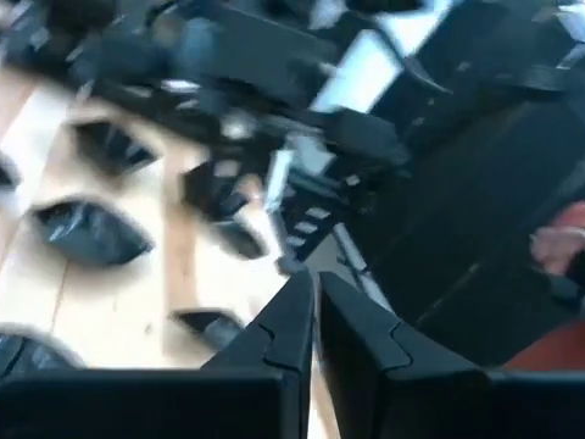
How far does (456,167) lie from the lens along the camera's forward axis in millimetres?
2318

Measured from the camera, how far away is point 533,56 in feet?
6.743

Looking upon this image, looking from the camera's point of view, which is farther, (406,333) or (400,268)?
(400,268)

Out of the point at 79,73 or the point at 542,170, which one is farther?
the point at 542,170

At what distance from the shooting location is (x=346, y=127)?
252mm

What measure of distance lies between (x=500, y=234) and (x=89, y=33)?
200.8cm

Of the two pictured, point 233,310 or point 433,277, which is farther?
point 433,277

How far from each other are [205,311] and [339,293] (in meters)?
0.320

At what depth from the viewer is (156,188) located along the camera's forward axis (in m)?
0.513

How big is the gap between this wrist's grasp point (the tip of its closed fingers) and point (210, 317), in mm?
298

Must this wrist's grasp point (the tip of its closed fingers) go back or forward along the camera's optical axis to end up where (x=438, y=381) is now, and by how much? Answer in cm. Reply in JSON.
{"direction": "back", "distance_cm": 6.6}

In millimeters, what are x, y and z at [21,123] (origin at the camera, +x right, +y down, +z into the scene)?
(-318, -112, 449)

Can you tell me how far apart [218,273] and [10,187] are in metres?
0.223

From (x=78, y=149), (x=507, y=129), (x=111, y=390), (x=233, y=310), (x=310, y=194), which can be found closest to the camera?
(x=111, y=390)

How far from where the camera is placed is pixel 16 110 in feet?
1.515

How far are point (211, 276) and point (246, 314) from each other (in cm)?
5.9

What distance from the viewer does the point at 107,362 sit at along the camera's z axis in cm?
30.0

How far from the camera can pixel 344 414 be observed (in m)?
0.081

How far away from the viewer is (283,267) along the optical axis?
54.3 cm

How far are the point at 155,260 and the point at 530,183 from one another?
2.031m

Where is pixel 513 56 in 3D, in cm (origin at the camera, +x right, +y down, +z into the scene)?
(118.3, -87.1, 214.2)

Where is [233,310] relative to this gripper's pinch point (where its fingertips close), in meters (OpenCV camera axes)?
(-0.071, 0.079, 0.317)

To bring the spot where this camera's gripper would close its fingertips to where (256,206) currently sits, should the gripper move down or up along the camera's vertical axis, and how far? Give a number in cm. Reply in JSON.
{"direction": "up", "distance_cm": 4.1}

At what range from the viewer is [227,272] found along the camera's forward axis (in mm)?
471

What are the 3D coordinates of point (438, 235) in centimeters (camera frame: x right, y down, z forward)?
(83.7, 9.6, 230.0)

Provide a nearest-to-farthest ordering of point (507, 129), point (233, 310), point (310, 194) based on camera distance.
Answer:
point (233, 310)
point (310, 194)
point (507, 129)

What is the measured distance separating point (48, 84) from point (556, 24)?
235.4 cm
